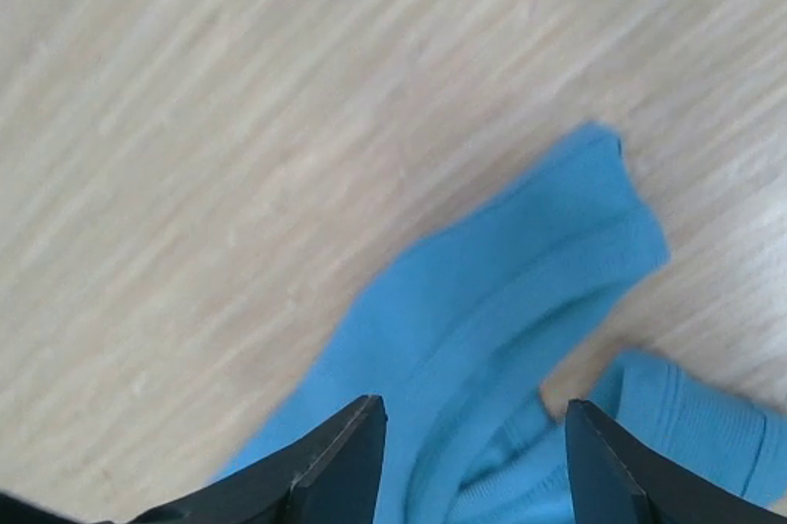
Input: Is the cloth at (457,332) less than 140 mm from the gripper's fingertips? Yes or no?
Output: Yes
